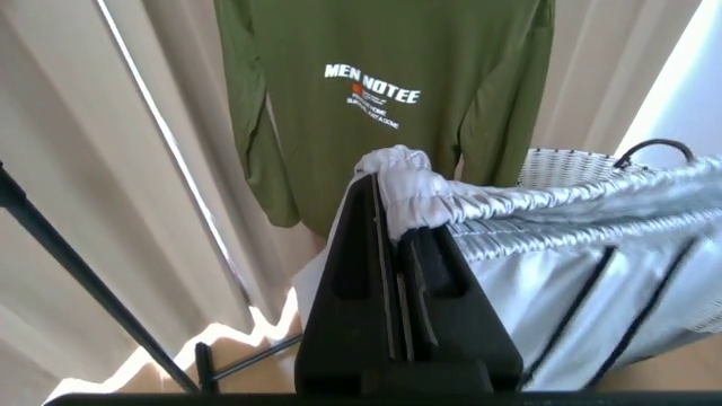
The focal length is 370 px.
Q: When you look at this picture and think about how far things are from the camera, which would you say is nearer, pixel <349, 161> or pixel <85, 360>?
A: pixel <349, 161>
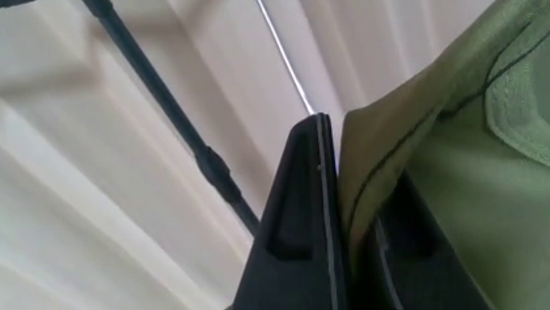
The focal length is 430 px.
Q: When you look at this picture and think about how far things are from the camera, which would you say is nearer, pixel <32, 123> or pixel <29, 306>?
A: pixel <32, 123>
